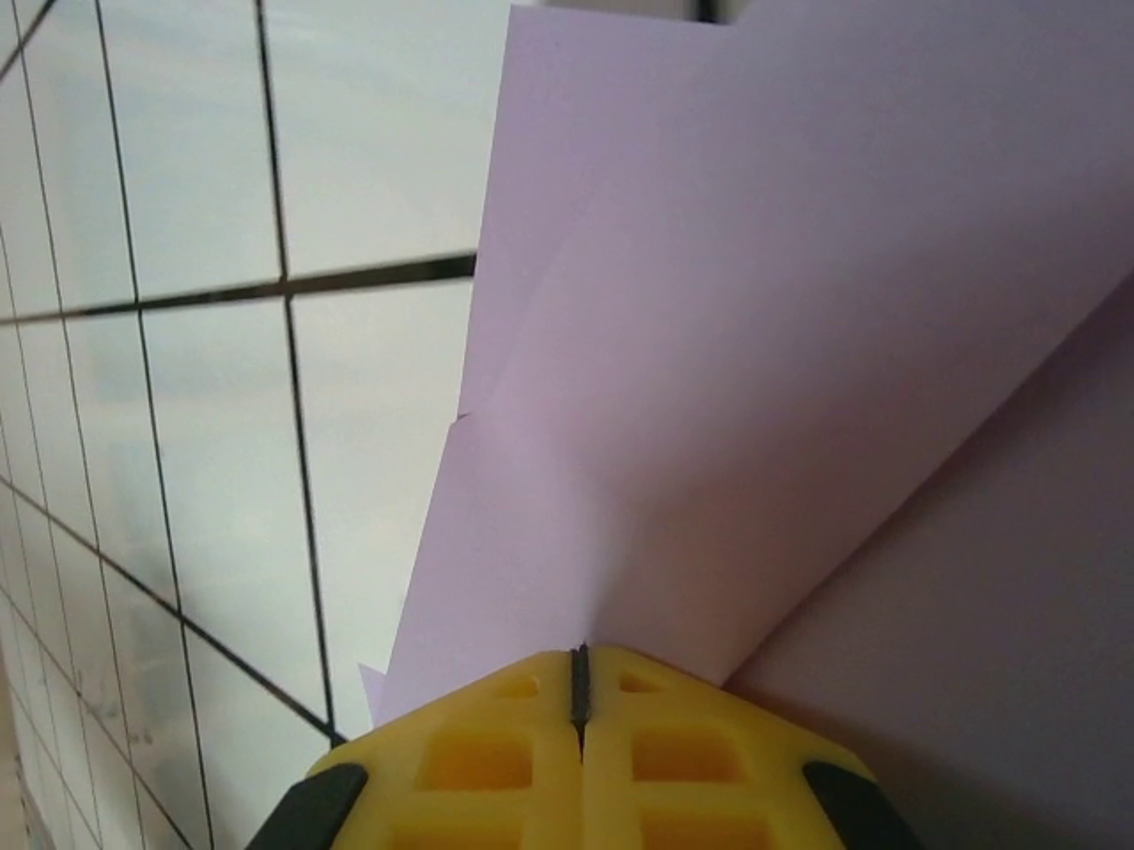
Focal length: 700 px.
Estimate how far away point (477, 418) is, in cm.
10.5
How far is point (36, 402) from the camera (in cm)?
34.0
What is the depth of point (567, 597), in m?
0.098
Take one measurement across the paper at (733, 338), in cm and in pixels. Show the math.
Physical span ≈ 4.8 cm
Opposite edges: (592, 199), (901, 503)
Span in pixels = √((901 - 592)² + (503 - 199)²) = 433 px
